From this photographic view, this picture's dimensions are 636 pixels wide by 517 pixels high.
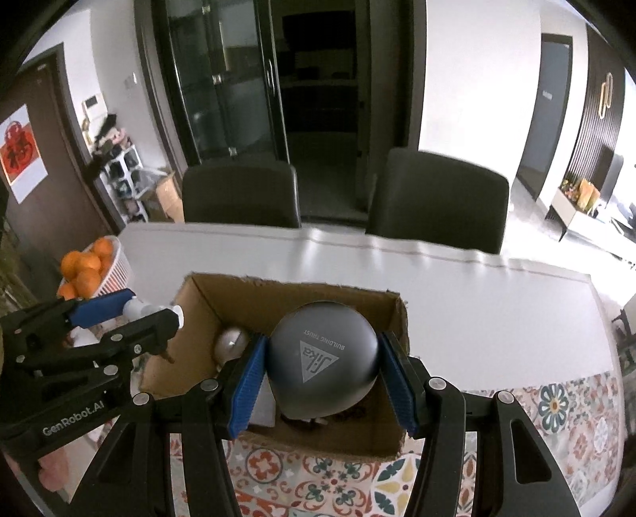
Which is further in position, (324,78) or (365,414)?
(324,78)

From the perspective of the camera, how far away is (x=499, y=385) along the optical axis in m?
0.275

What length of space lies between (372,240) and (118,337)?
461 mm

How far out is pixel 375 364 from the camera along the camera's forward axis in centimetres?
10.2

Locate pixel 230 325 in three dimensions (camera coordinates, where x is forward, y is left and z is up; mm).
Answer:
(323, 128, -73)

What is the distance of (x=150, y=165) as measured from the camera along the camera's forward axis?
1380 millimetres

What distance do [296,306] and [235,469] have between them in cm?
24.2

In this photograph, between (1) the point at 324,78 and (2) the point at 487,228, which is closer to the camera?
(2) the point at 487,228

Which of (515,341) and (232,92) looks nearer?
(515,341)

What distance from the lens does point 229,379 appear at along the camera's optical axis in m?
0.078

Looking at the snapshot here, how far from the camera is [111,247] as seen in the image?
1.536 feet

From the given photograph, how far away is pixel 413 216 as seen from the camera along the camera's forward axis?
0.611 metres

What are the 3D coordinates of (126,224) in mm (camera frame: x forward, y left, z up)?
(1582, 1679, 428)

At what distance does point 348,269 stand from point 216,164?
0.438m

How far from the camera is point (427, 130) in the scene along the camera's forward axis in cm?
95.8

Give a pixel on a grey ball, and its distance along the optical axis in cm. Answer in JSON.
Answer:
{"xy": [323, 360], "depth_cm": 9.9}

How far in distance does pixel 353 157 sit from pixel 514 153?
1667 millimetres

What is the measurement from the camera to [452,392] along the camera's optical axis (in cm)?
6.6
